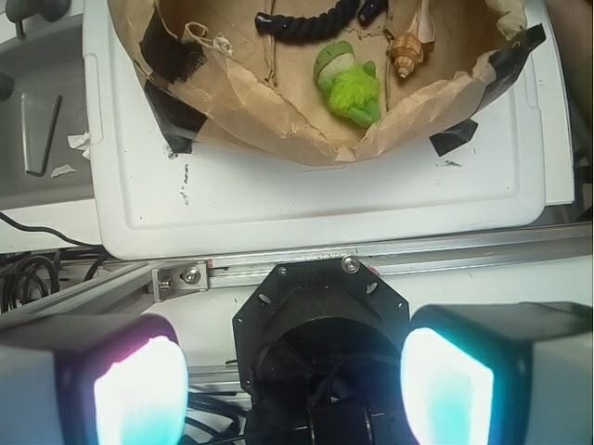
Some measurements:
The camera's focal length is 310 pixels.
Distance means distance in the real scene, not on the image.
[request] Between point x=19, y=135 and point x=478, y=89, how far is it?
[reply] 38.3 centimetres
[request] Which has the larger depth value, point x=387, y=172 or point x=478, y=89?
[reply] point x=387, y=172
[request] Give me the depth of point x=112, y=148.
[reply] 26.9 centimetres
